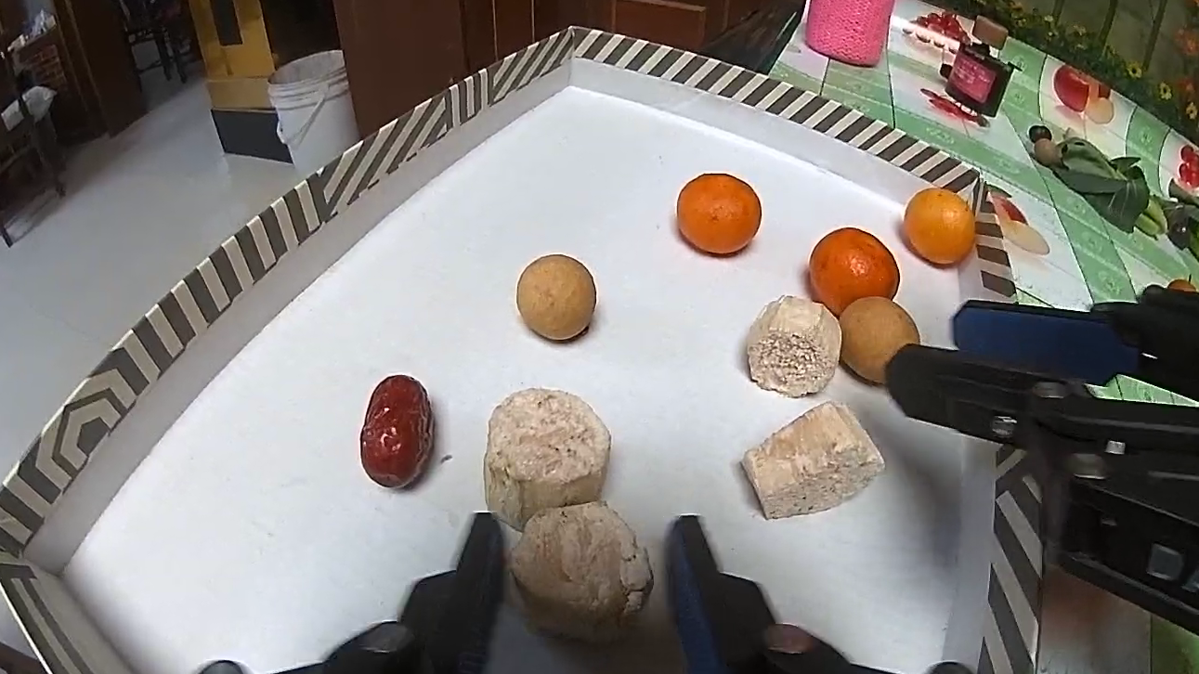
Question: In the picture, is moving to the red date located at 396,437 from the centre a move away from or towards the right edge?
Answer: away from

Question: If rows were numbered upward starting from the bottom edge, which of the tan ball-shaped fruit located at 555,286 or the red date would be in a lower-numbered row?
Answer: the red date

